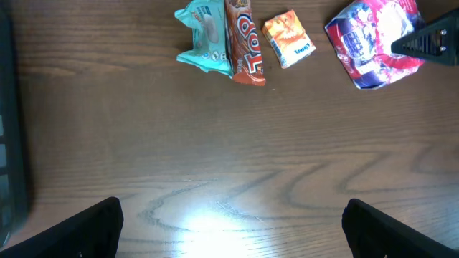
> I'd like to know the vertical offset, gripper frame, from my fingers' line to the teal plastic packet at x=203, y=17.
7.0 centimetres up
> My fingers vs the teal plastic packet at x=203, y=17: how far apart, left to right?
3.8 centimetres left
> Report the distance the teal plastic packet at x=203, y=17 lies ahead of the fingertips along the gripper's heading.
28.2 centimetres
